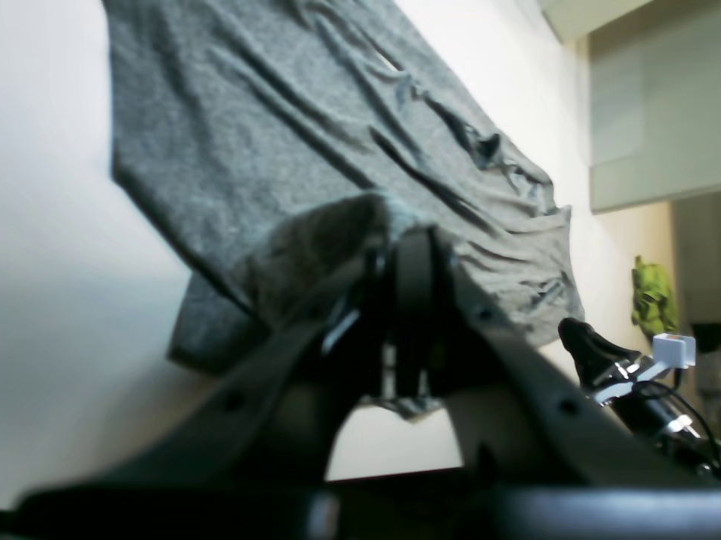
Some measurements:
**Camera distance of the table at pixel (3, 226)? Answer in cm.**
22.0 cm

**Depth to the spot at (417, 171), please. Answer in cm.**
41.9 cm

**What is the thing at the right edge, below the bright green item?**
It looks like part of a black robotic arm with a pale grey block and a cable.

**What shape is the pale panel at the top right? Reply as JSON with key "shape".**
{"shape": "rectangular"}

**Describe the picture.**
A dark, blurry gripper reaches over a crumpled grey cloth lying on a white surface, with another black mechanical arm at the right.

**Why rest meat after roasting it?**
To help it keep its juices.

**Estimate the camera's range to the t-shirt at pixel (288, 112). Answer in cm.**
32.8 cm

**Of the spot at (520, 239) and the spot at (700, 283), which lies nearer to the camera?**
the spot at (520, 239)

